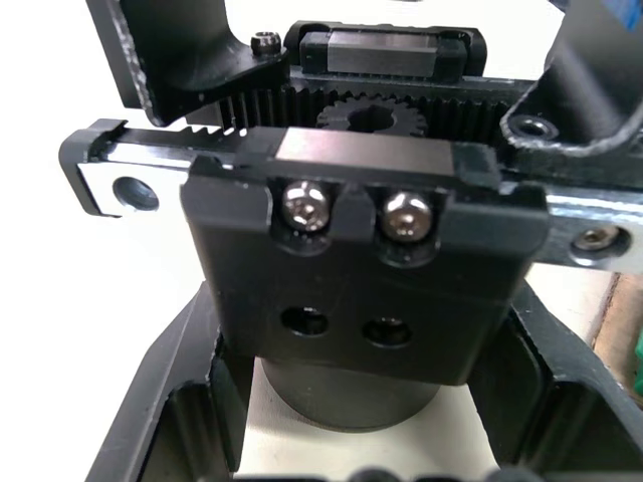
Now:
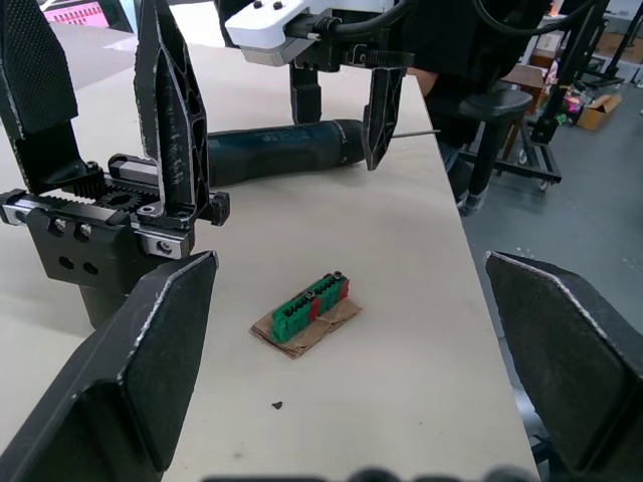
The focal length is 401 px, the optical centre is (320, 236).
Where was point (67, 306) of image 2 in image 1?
hidden
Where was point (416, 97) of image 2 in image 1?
out of view
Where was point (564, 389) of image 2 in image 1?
on the gripper
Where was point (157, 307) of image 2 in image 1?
on the gripper
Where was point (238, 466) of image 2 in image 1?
out of view
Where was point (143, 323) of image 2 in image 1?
on the gripper
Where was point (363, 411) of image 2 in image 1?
out of view
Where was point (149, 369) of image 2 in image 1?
on the gripper
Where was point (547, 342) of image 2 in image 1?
on the gripper
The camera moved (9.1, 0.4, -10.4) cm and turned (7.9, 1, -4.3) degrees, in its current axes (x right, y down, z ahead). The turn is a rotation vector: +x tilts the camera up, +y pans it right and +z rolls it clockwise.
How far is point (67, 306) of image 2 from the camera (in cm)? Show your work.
Match in image 1: hidden, so can't triangulate
Depth by eye ≈ 19.9 cm
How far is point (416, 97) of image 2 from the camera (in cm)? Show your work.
Match in image 1: out of view, so can't triangulate
Depth by eye ≈ 55.8 cm
